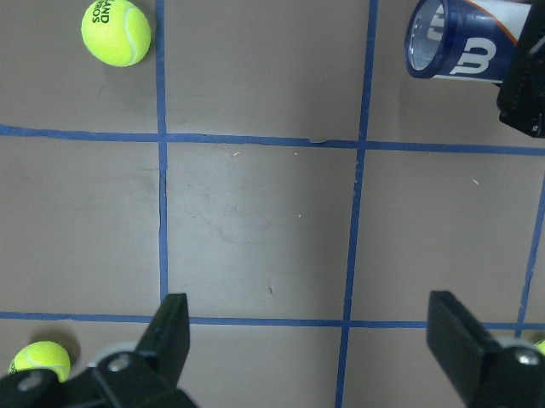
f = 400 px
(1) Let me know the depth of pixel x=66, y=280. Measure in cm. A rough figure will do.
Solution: ~50 cm
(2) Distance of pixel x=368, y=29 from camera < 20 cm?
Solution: no
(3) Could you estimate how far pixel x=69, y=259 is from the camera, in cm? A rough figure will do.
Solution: ~50 cm
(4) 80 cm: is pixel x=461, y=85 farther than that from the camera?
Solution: no
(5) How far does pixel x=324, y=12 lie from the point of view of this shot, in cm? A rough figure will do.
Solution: ~45 cm
